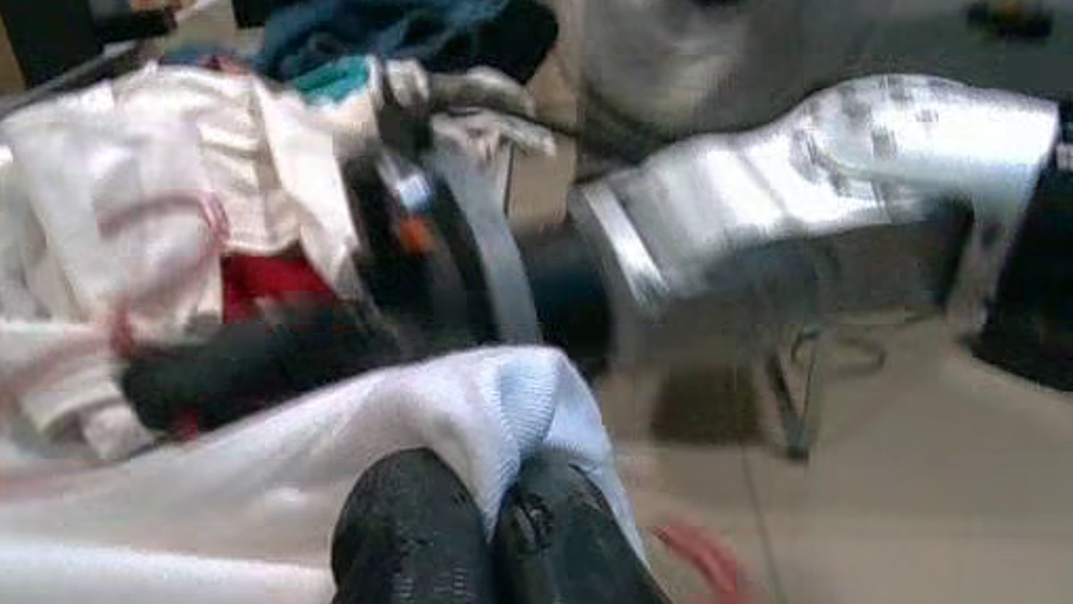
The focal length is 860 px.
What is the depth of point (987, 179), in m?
0.221
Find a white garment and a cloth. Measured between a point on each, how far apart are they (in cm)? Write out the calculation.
White garment: at (89, 167), depth ~ 48.9 cm
Cloth: at (453, 26), depth ~ 70.8 cm
Gap in the image plane ~ 28.6 cm
Depth gap = 70.8 - 48.9 = 21.9 cm
Distance = sqrt(gap in the image plane**2 + depth gap**2) = sqrt(28.6**2 + 21.9**2) = 36.0 cm
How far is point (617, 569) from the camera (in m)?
0.069
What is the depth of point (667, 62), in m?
1.118
